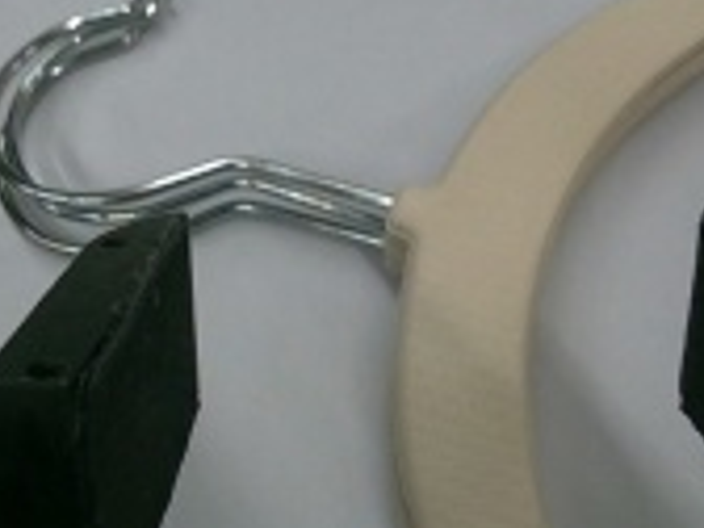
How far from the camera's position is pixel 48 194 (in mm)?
158

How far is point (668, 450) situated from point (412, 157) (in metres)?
0.062

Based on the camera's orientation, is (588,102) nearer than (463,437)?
No

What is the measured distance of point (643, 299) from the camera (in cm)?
14.0

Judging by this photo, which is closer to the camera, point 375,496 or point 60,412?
point 60,412

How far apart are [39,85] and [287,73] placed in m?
0.047

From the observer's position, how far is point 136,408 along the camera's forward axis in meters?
0.078

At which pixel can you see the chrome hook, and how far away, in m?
[2,119], 0.167 m

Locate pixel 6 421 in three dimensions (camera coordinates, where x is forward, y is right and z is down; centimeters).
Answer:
(6.6, -2.5, 1.1)

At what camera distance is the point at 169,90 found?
0.168 metres

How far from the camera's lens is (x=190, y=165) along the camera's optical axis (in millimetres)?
160

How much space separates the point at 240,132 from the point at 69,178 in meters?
0.031

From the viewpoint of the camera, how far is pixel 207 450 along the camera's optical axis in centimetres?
13.8

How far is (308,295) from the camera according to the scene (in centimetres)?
14.6

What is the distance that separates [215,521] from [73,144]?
0.073m

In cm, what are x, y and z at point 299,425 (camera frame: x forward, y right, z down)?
(13.7, -0.8, 2.4)

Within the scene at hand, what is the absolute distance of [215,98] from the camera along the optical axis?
0.543 feet
